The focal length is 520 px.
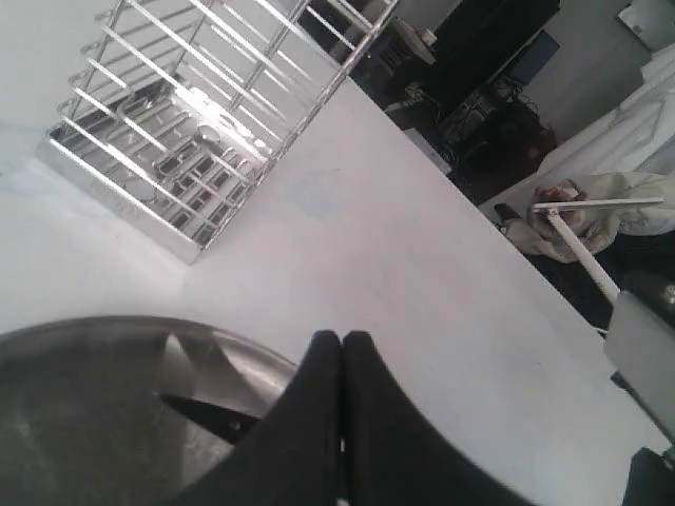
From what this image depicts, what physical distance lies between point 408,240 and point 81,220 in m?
0.320

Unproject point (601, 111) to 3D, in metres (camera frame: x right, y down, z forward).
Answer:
(1.707, -0.763, 3.365)

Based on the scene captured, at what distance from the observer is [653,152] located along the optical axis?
1786 mm

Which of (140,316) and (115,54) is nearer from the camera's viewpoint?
(140,316)

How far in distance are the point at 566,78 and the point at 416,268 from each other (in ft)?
11.047

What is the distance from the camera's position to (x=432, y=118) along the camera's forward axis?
3.383 meters

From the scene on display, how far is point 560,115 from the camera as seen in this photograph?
3458 millimetres

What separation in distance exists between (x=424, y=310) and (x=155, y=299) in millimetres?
245

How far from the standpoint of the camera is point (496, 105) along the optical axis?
11.452ft

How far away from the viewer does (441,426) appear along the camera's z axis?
353mm

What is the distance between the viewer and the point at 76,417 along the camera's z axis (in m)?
0.205

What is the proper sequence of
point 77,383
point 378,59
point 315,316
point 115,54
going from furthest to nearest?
1. point 378,59
2. point 115,54
3. point 315,316
4. point 77,383

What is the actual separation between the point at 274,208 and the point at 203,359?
0.608 feet

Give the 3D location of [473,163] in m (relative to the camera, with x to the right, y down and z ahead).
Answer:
(0.954, -0.459, 3.612)

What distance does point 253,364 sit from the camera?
26.8 cm

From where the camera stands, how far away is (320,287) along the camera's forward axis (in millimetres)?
379

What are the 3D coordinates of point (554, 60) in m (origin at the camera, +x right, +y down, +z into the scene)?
(1.404, -1.089, 3.368)

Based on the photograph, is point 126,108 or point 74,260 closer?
point 74,260

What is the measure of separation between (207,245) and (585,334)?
1.790 feet

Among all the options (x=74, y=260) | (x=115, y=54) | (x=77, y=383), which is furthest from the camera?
(x=115, y=54)

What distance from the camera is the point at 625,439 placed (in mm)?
520

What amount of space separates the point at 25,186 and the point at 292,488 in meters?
0.280
